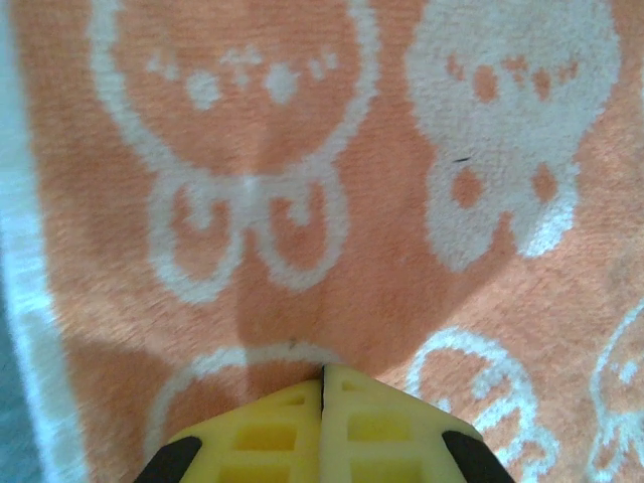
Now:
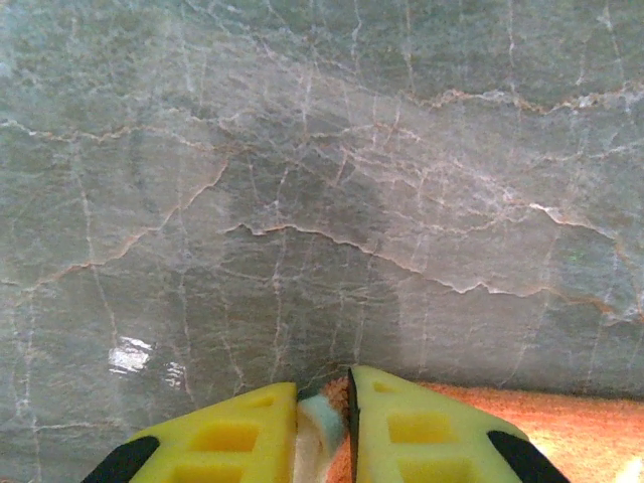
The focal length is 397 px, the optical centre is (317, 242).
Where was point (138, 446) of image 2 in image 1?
on the gripper
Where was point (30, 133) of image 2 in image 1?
out of view
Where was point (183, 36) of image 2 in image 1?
out of view
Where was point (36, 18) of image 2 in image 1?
out of view
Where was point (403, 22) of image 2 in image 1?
out of view
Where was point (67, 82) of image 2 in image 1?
out of view
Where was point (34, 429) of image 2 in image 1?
out of view
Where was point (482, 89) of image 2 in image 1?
out of view
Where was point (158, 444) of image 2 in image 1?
on the gripper
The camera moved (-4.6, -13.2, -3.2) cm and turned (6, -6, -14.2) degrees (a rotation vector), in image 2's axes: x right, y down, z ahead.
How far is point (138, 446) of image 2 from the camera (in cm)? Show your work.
In image 1: it moves with the camera, so can't triangulate
Estimated depth ≈ 6.1 cm
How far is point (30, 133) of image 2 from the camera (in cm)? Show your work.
In image 1: out of view, so can't triangulate
Estimated depth ≈ 7.9 cm
